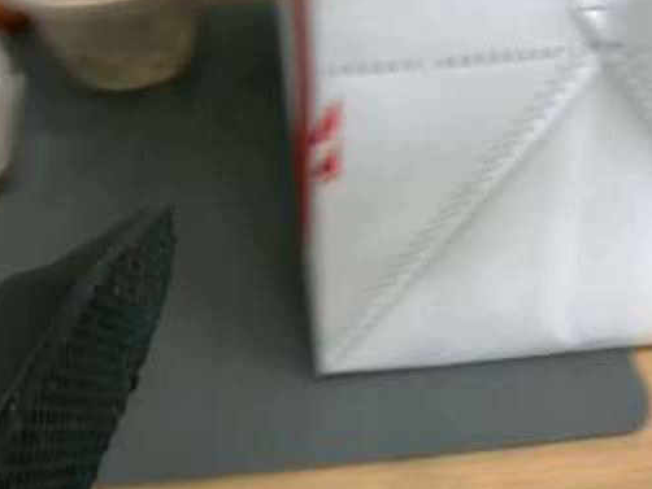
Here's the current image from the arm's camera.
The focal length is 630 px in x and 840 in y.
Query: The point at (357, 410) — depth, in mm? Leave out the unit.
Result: 238
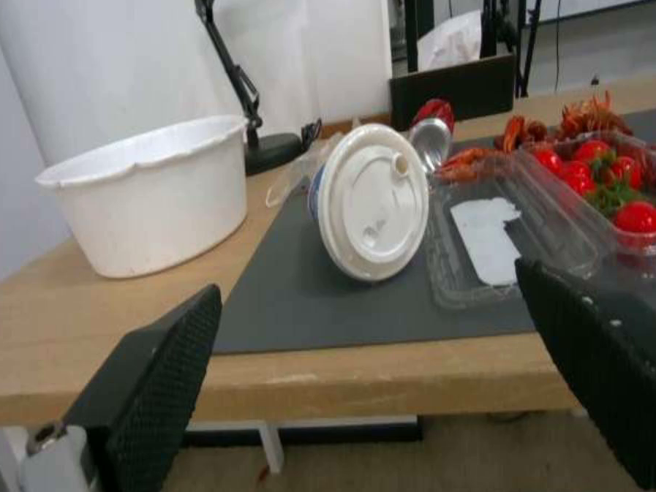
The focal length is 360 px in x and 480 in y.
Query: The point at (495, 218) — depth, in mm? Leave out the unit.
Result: 310
